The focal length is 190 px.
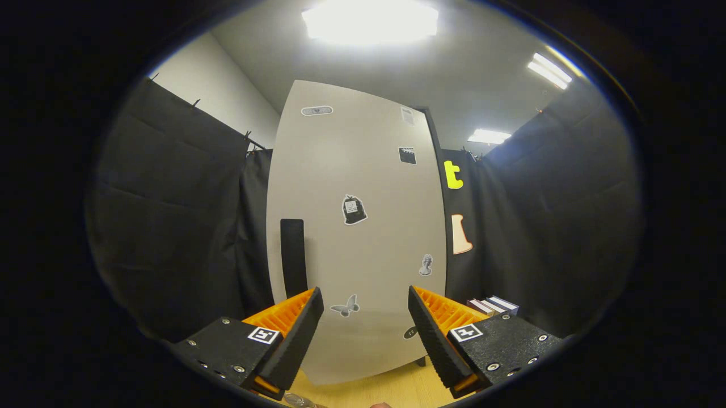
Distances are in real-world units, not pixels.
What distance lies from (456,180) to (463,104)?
1.550m

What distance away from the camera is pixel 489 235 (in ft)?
3.160

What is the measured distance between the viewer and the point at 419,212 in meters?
0.344

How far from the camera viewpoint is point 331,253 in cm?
26.5

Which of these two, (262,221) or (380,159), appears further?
(262,221)

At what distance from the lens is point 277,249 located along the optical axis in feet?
0.748

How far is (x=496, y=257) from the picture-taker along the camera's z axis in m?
0.883

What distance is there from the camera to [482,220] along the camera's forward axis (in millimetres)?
1040

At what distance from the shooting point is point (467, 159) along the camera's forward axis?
1.249 m

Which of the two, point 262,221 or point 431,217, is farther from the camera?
point 262,221

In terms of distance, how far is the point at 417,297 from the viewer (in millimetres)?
122

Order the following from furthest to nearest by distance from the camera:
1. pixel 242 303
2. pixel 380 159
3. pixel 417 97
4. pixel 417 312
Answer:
pixel 417 97, pixel 242 303, pixel 380 159, pixel 417 312

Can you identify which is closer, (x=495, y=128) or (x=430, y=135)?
(x=430, y=135)

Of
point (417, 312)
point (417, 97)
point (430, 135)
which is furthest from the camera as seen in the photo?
point (417, 97)

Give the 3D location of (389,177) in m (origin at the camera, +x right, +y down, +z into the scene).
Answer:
(0.047, -0.065, 0.329)

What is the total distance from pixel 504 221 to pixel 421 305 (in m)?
1.151

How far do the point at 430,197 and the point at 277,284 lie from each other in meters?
0.331

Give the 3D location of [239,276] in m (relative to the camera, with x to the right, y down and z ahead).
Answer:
(-0.686, 0.427, 0.765)

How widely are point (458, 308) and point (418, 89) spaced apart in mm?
2326

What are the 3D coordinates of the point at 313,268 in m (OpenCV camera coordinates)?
(-0.074, 0.101, 0.249)

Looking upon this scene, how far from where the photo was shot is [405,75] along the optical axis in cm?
143.3

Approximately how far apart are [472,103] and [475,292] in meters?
2.379

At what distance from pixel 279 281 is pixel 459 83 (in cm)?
240.3
